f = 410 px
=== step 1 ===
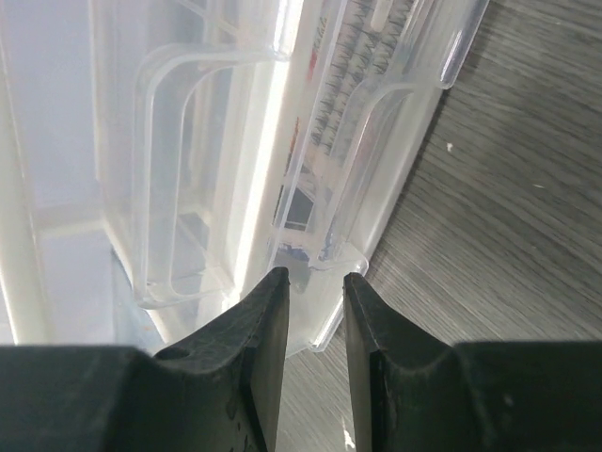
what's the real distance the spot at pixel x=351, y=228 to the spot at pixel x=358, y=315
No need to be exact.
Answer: About 10 cm apart.
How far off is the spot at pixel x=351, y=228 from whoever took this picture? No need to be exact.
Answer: It's roughly 20 cm from the lens.
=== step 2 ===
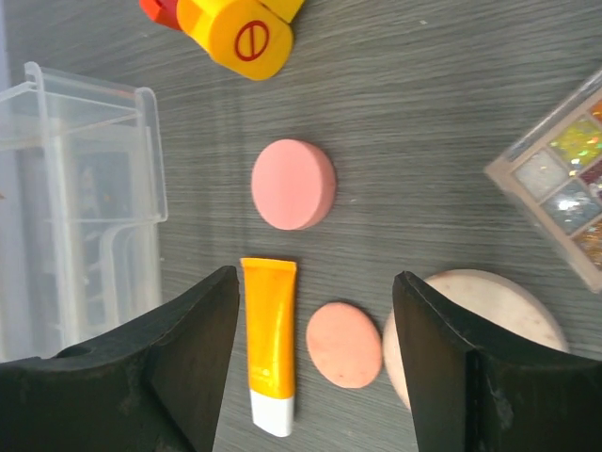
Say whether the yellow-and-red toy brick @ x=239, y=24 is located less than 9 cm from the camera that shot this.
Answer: no
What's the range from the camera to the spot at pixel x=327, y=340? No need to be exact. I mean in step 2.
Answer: 25 cm.
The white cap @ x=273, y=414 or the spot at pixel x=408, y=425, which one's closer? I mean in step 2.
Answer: That's the spot at pixel x=408, y=425.
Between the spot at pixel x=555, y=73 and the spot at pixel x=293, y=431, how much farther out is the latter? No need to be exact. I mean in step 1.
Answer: It's 18 cm farther away.
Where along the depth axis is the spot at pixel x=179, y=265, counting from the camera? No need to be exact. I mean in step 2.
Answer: I'd estimate 34 cm.
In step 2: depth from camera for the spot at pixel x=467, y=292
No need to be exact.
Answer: It's 19 cm away.
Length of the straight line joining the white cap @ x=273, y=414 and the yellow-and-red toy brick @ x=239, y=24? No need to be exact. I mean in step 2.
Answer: Close to 24 cm.
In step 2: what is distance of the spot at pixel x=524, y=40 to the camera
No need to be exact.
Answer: Looks like 18 cm.
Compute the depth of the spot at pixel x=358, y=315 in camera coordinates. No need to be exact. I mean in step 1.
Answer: That's 10 cm.
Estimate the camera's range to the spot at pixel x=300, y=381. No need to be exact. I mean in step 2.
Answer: It's about 28 cm away.
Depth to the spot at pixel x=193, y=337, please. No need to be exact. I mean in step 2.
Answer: Roughly 10 cm.
